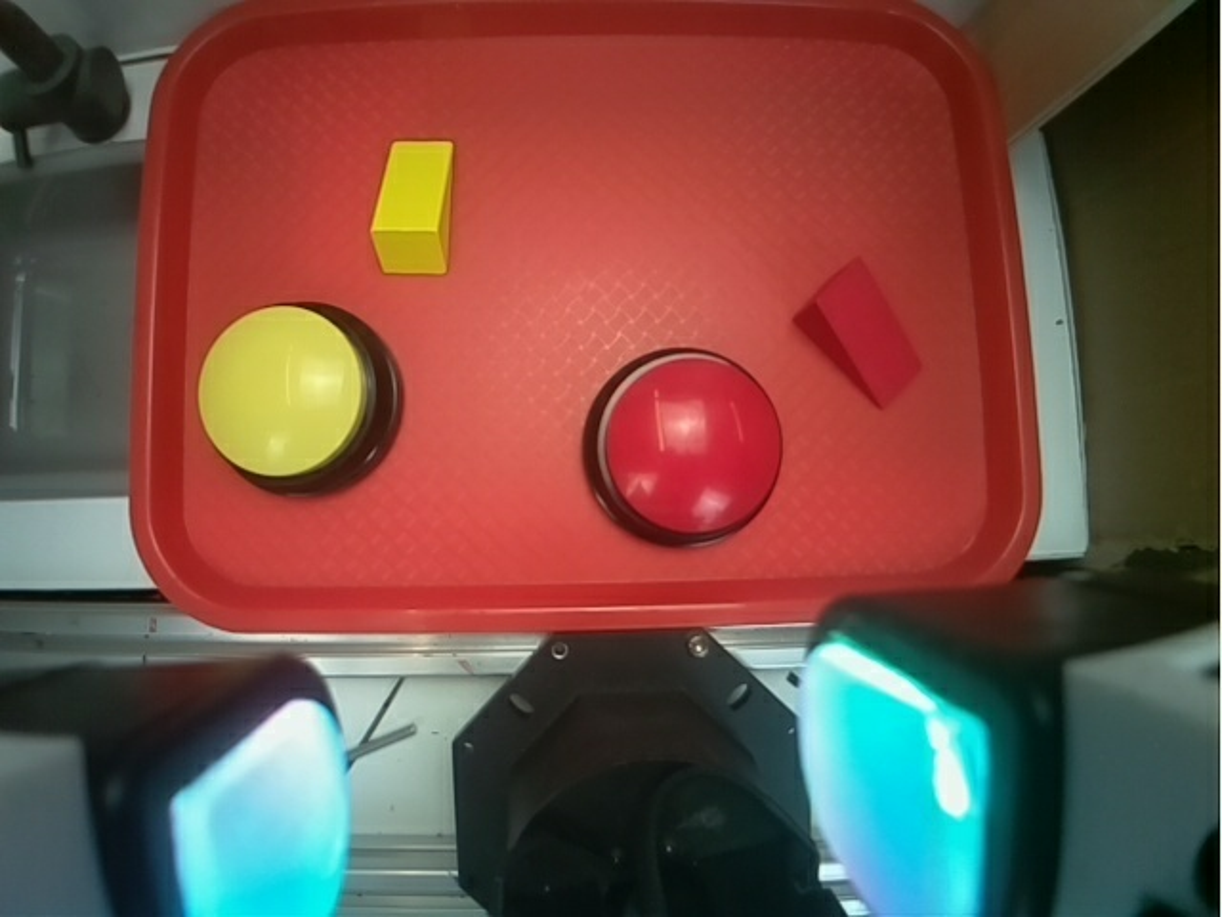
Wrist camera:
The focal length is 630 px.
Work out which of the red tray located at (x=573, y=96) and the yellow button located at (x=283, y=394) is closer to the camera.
It looks like the yellow button is nearer.
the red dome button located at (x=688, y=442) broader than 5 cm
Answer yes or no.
Yes
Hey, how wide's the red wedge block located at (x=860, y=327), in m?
Around 0.038 m, I'd say.
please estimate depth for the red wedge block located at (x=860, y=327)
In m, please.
It's about 0.290 m away.
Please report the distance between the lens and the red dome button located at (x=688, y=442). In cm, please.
About 26.3 cm from the camera.
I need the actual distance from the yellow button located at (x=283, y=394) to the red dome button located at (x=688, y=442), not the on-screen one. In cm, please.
Around 16.5 cm, point to point.
